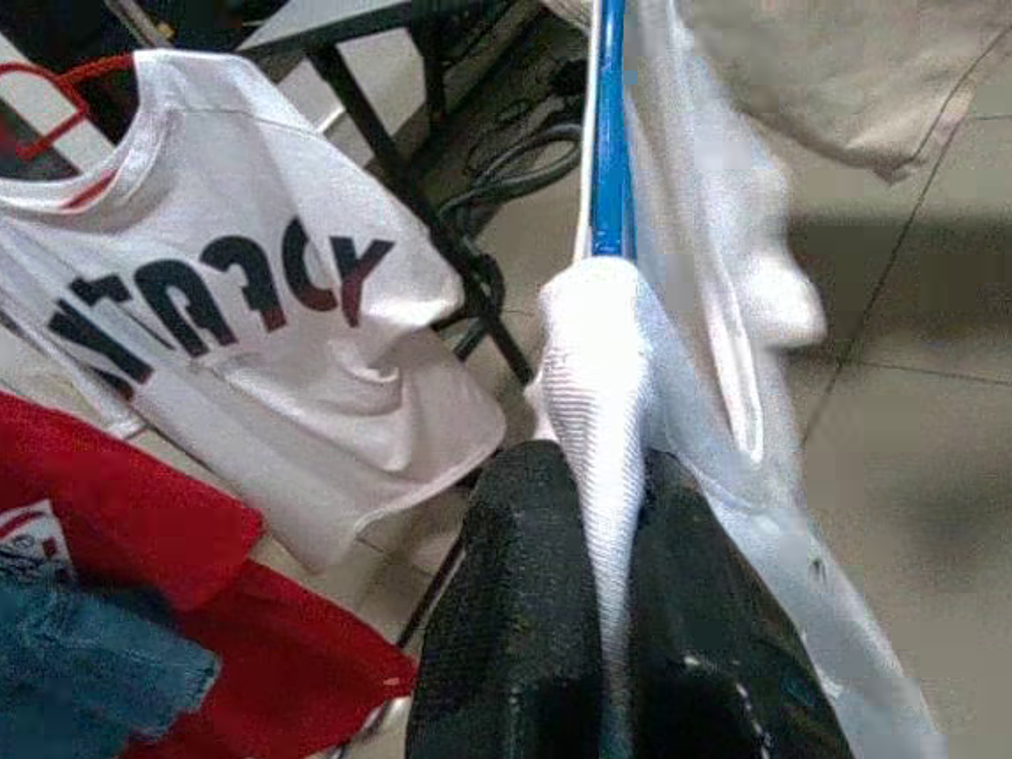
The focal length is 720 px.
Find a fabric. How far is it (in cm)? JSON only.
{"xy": [244, 286], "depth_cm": 70.0}
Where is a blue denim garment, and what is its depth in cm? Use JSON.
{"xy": [71, 669], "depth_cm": 50.4}
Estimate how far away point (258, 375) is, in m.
0.767
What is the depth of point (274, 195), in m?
0.639
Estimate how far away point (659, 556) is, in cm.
6.5
